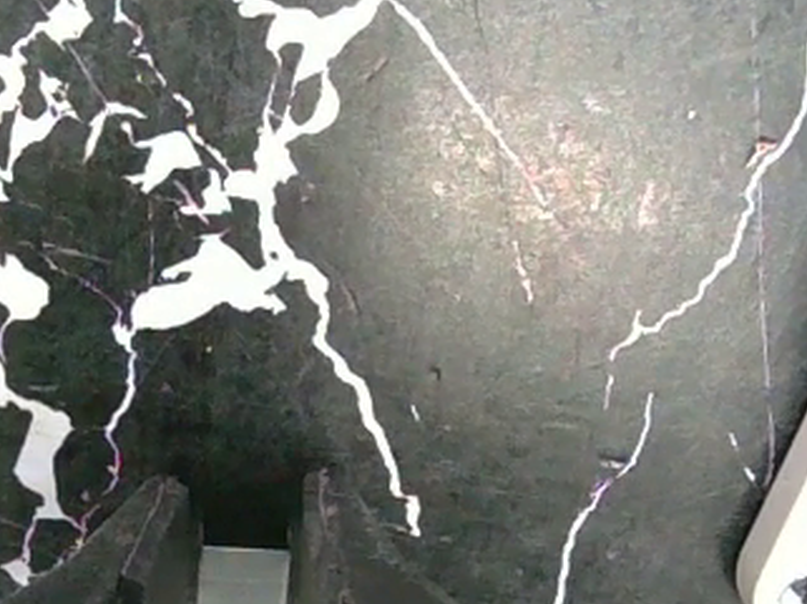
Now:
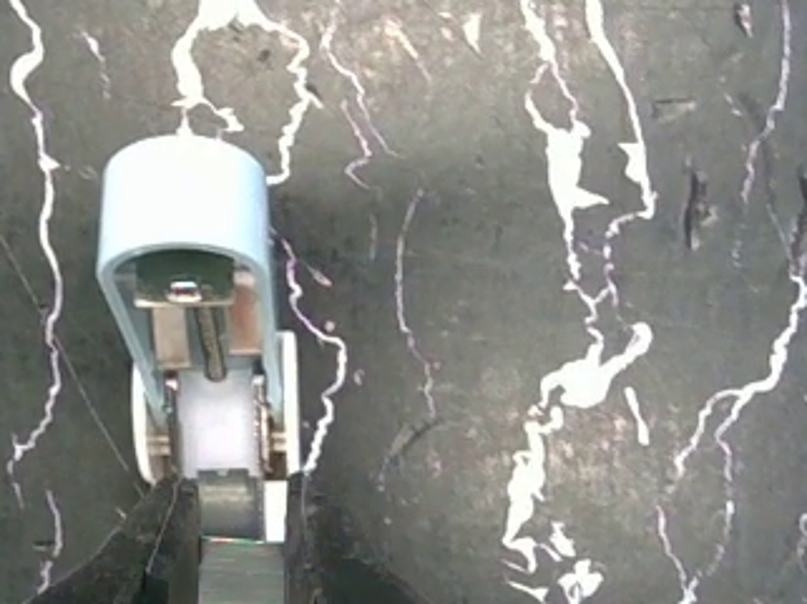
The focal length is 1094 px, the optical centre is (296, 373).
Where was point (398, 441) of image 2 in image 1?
out of view
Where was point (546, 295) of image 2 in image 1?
out of view
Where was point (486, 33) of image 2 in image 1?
out of view
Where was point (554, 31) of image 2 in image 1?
out of view
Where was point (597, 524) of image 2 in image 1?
out of view
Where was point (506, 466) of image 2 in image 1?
out of view
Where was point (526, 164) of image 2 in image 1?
out of view
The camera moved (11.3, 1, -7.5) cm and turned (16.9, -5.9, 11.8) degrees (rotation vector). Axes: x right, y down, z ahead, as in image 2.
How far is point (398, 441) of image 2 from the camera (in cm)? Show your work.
Match in image 1: out of view, so can't triangulate
Estimated depth ≈ 20.8 cm
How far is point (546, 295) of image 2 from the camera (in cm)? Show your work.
Match in image 1: out of view, so can't triangulate
Estimated depth ≈ 20.2 cm
